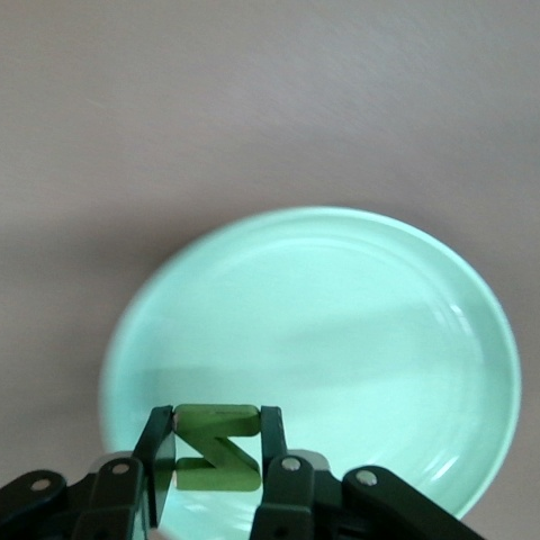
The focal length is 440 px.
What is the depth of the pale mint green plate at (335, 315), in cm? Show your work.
Real size ≈ 18.5 cm
Opposite edges: (128, 310), (519, 384)
Size in the image = √((519 - 128)² + (384 - 310)²) = 398 px
Distance from the camera = focal length × real size / size in the image = 440 × 18.5 / 398 = 20.5 cm
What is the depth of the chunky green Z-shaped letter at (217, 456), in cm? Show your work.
Real size ≈ 2.7 cm
Opposite edges: (216, 405), (218, 489)
Size in the image = √((218 - 216)² + (489 - 405)²) = 84 px
Distance from the camera = focal length × real size / size in the image = 440 × 2.7 / 84 = 14.1 cm
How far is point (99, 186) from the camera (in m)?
0.20
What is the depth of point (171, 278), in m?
0.19
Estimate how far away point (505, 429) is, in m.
0.21
